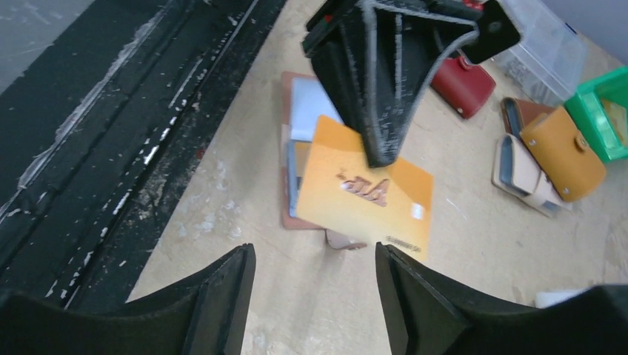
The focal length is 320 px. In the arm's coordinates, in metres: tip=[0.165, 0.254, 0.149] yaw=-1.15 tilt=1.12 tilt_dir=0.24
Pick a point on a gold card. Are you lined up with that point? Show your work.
Gold card: at (366, 188)
Where the gripper would land if lowered straight down: (256, 278)
Error right in the picture ≈ 0.028 m
Error up in the picture ≈ 0.037 m
Picture right, in the arm's axes = (cos(yaw), sin(yaw)) = (cos(-1.15), sin(-1.15)) = (0.408, -0.913)
Picture up, in the arm's axes = (-sin(yaw), cos(yaw)) = (0.913, 0.408)
Move = error right * picture right + error up * picture up = 0.028 * (0.408, -0.913) + 0.037 * (0.913, 0.408) = (0.045, -0.010) m
New position = tip + move = (0.165, 0.254) + (0.045, -0.010) = (0.210, 0.244) m
Length of the move = sqrt(0.045^2 + (-0.010)^2) = 0.046 m
Lined up (within 0.02 m)? 0.046 >= 0.02, so no
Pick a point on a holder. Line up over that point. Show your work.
Holder: at (284, 159)
Where the gripper would land if lowered straight down: (256, 278)
Error right in the picture ≈ 0.020 m
Error up in the picture ≈ 0.111 m
Picture right, in the arm's axes = (cos(yaw), sin(yaw)) = (cos(-1.15), sin(-1.15)) = (0.408, -0.913)
Picture up, in the arm's axes = (-sin(yaw), cos(yaw)) = (0.913, 0.408)
Move = error right * picture right + error up * picture up = 0.020 * (0.408, -0.913) + 0.111 * (0.913, 0.408) = (0.110, 0.027) m
New position = tip + move = (0.165, 0.254) + (0.110, 0.027) = (0.275, 0.281) m
Length of the move = sqrt(0.110^2 + 0.027^2) = 0.113 m
Lined up already (within 0.02 m)? 0.113 >= 0.02, so no
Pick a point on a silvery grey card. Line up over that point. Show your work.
Silvery grey card: at (311, 107)
Where the gripper would land if lowered straight down: (256, 278)
Error right in the picture ≈ 0.039 m
Error up in the picture ≈ 0.159 m
Picture right, in the arm's axes = (cos(yaw), sin(yaw)) = (cos(-1.15), sin(-1.15)) = (0.408, -0.913)
Picture up, in the arm's axes = (-sin(yaw), cos(yaw)) = (0.913, 0.408)
Move = error right * picture right + error up * picture up = 0.039 * (0.408, -0.913) + 0.159 * (0.913, 0.408) = (0.161, 0.029) m
New position = tip + move = (0.165, 0.254) + (0.161, 0.029) = (0.326, 0.283) m
Length of the move = sqrt(0.161^2 + 0.029^2) = 0.164 m
Lined up already (within 0.02 m)? 0.164 >= 0.02, so no
